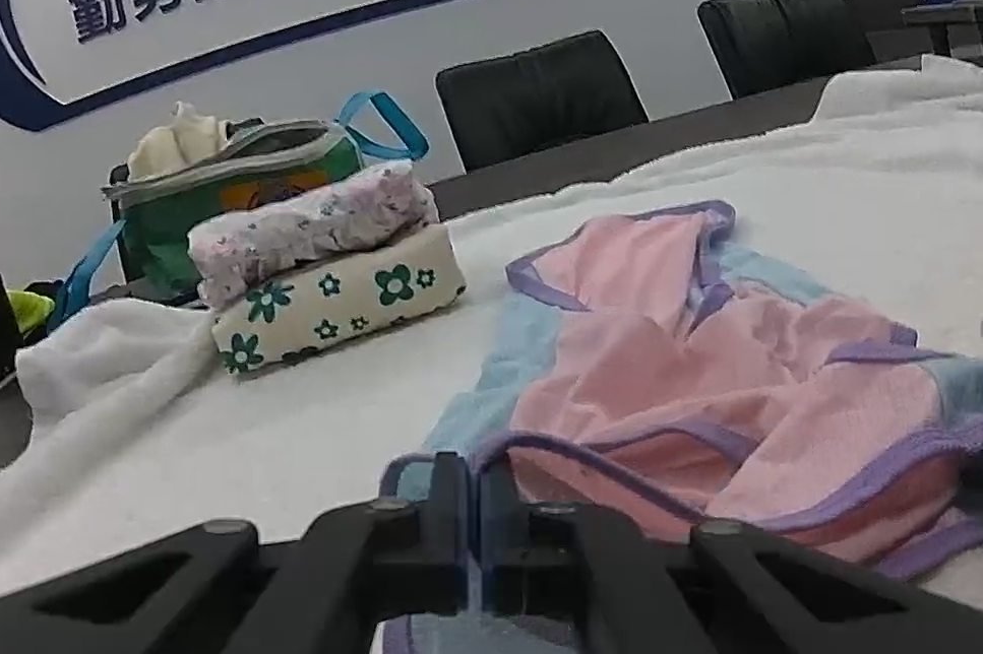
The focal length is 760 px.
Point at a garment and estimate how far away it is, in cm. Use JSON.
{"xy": [247, 247], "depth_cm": 49.3}
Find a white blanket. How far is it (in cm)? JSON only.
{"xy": [936, 192], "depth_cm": 49.1}
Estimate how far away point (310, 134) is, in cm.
81.5
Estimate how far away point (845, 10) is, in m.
1.812
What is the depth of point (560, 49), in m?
1.881
